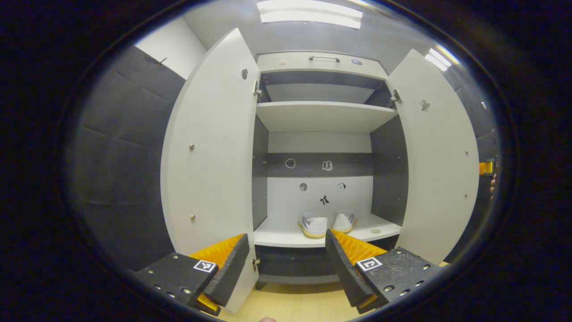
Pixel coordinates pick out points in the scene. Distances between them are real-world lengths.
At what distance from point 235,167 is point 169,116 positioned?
39.73 inches

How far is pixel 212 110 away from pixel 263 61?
0.454 meters

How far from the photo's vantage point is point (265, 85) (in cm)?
52.2

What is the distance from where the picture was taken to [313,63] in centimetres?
41.2

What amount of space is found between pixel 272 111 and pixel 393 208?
609 mm

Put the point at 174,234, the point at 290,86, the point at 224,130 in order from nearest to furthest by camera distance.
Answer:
the point at 174,234
the point at 224,130
the point at 290,86

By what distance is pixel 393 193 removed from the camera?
16.59 inches

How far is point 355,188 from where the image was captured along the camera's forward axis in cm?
59.7

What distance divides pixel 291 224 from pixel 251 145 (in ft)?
1.268

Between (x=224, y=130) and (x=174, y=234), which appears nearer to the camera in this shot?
(x=174, y=234)

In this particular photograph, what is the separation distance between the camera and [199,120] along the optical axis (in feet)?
0.545

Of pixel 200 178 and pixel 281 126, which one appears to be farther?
pixel 281 126

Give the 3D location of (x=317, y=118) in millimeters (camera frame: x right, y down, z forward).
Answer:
(125, -196, 504)

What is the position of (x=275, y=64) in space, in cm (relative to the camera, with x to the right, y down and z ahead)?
(-3.7, -43.8, 42.8)

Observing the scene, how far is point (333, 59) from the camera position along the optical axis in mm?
405

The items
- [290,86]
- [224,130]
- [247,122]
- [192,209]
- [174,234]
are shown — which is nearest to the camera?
[174,234]

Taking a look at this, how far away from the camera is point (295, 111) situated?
0.459 meters

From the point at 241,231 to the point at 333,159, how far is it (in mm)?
501

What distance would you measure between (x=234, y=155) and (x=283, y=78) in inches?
16.68

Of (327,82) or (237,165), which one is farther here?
(327,82)

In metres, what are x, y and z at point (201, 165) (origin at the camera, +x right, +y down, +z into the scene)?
(-0.117, 0.003, 0.176)

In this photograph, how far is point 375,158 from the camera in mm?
570

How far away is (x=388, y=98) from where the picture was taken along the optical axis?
396 millimetres
